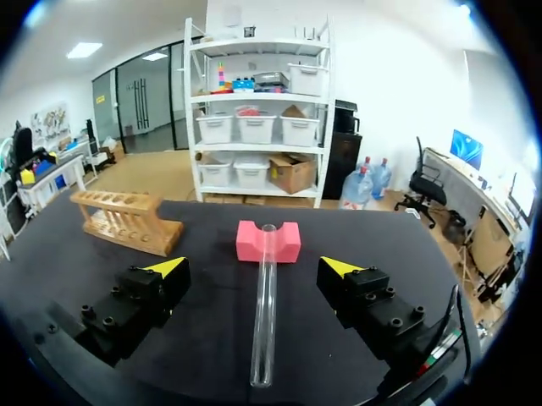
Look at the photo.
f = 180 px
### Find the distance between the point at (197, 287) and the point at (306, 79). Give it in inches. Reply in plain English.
Roughly 53.7 inches in a straight line.

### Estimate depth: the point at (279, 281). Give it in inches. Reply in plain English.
Somewhere near 8.1 inches.

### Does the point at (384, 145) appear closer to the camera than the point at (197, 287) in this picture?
no

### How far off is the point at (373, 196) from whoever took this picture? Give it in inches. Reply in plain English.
Roughly 68.8 inches from the viewpoint.

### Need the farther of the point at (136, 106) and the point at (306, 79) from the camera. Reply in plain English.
The point at (136, 106) is the more distant one.

